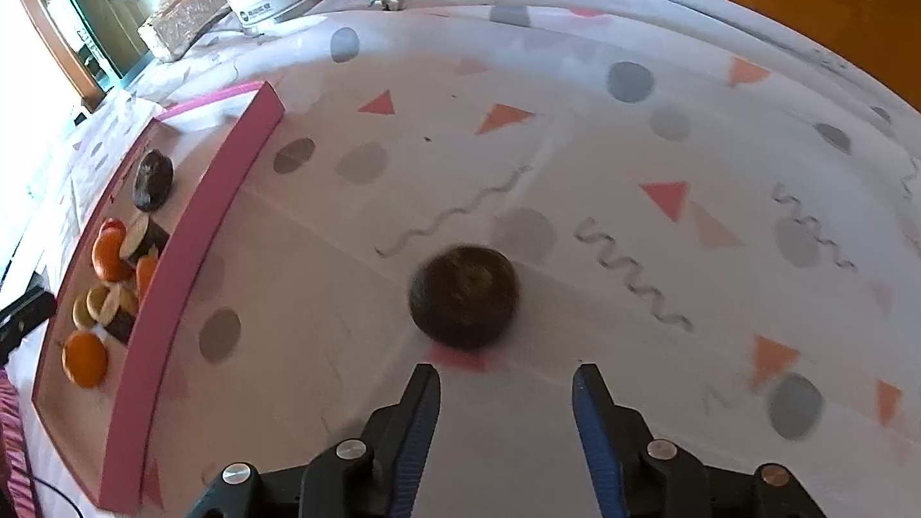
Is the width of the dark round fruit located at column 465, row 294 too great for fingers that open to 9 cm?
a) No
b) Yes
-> a)
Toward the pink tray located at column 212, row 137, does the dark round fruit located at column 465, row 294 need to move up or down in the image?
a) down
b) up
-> b)
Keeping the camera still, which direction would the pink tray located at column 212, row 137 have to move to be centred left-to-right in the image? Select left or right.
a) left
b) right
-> b)
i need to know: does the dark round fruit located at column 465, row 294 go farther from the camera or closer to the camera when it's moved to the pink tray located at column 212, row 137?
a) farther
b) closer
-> a)
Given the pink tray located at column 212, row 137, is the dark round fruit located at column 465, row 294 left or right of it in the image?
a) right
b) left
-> a)
